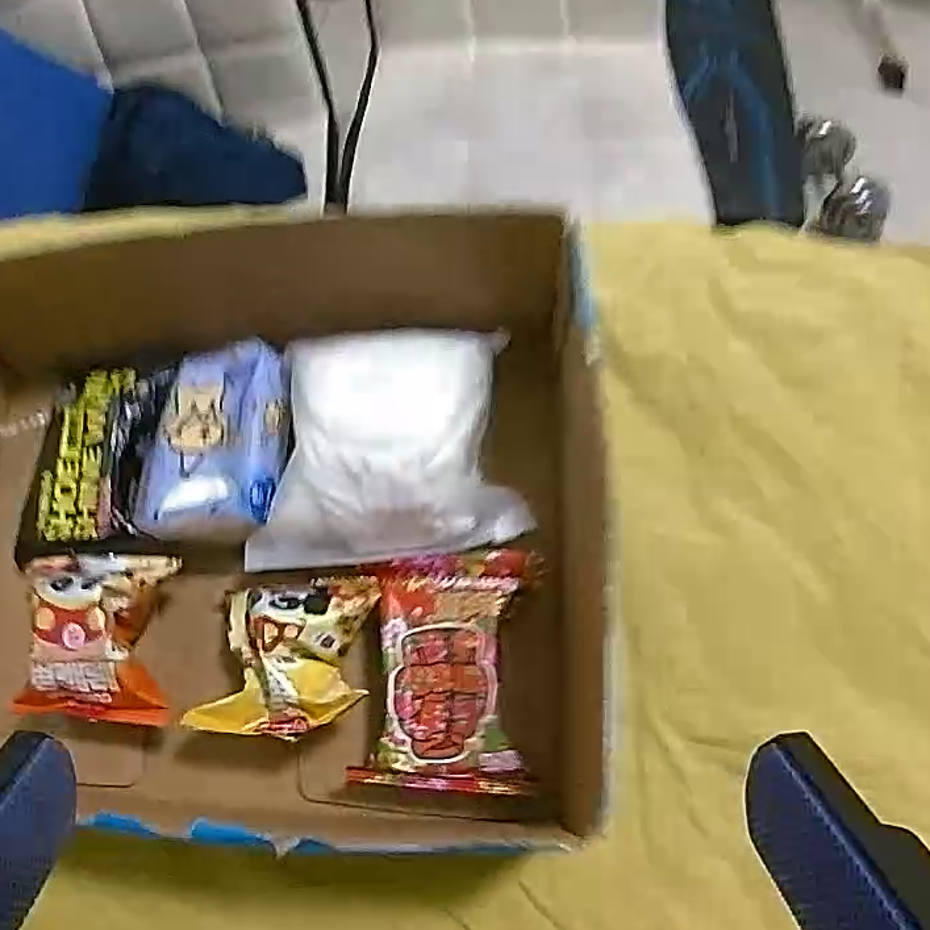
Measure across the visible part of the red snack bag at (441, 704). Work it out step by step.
Actual size ≈ 10.0 cm
Endpoints: (441, 558), (441, 791)
Apparent size = 791 - 558 = 233 px
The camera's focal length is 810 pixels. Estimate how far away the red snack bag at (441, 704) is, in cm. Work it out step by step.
Distance from the camera = focal length * actual size / apparent size = 810 * 10.0 / 233 = 34.8 cm
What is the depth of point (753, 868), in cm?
31.8
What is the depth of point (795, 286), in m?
0.418
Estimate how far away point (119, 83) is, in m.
0.883
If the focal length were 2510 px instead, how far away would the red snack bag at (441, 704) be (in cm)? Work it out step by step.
Distance from the camera = focal length * actual size / apparent size = 2510 * 10.0 / 233 = 107.7 cm
